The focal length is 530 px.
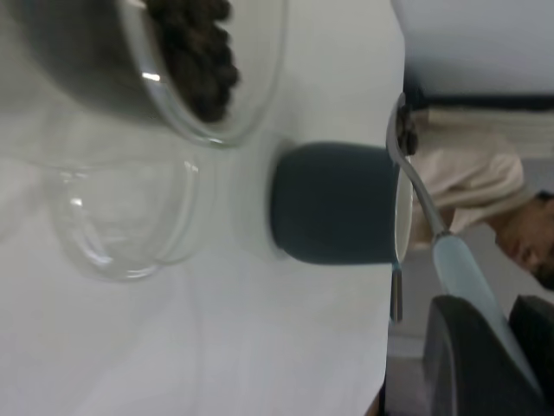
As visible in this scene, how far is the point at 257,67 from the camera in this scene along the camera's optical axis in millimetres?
349

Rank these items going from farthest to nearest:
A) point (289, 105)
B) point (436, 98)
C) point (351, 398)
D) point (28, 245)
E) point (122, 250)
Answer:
1. point (436, 98)
2. point (351, 398)
3. point (289, 105)
4. point (122, 250)
5. point (28, 245)

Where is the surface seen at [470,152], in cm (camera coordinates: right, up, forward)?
(37.2, 12.1, 105.9)

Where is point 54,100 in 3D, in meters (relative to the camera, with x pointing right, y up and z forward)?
(-0.082, 0.041, 0.192)

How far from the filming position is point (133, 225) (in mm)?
237

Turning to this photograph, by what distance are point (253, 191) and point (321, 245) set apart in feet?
0.196

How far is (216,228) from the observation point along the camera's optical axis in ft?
1.017

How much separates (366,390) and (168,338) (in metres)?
0.546

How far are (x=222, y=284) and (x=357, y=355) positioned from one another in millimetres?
412

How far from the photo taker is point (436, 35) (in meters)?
0.891

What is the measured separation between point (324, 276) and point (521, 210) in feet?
2.626

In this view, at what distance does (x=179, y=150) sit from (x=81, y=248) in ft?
0.259

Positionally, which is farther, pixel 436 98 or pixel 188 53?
pixel 436 98

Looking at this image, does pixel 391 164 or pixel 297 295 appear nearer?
pixel 391 164

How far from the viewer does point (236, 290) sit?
0.340m

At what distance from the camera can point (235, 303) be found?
338 millimetres

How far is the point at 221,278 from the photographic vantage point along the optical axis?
1.049 feet

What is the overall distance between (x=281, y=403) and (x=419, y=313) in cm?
123.1

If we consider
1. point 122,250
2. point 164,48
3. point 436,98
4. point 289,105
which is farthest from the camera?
point 436,98

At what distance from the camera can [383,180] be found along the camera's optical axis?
0.356m

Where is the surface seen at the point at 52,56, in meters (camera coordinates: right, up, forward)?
(-0.080, 0.055, 0.185)

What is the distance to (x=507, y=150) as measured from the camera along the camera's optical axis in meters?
1.074

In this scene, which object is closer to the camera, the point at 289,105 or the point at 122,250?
the point at 122,250
